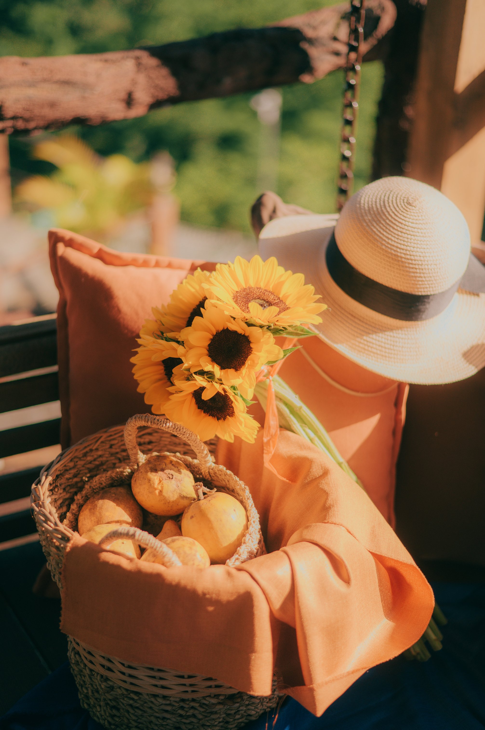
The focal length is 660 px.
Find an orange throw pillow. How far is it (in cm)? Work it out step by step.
Location: (116, 328)
Endpoints: (60, 305), (399, 439)
Span in the image = √((399 - 60)² + (439 - 305)²) = 365 px
True span ≈ 47.9 cm
Depth = focal length · true span / span in the image = 660 · 47.9 / 365 = 86.6 cm
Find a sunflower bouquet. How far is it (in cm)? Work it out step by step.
Location: (222, 343)
Endpoints: (159, 413), (287, 271)
Span in the image = √((287 - 159)² + (413 - 271)²) = 191 px
True span ≈ 19.4 cm
Depth = focal length · true span / span in the image = 660 · 19.4 / 191 = 67.0 cm
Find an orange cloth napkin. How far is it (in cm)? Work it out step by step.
Location: (268, 597)
Endpoints: (61, 620), (417, 568)
Span in the image = √((417 - 61)² + (620 - 568)²) = 360 px
True span ≈ 34.5 cm
Depth = focal length · true span / span in the image = 660 · 34.5 / 360 = 63.2 cm
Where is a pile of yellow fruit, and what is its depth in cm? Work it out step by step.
Location: (171, 512)
Endpoints: (86, 502), (246, 527)
Span in the image = √((246 - 86)² + (527 - 502)²) = 162 px
True span ≈ 17.8 cm
Depth = focal length · true span / span in the image = 660 · 17.8 / 162 = 72.5 cm
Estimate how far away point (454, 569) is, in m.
0.966
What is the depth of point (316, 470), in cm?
73.7
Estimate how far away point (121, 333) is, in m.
0.834
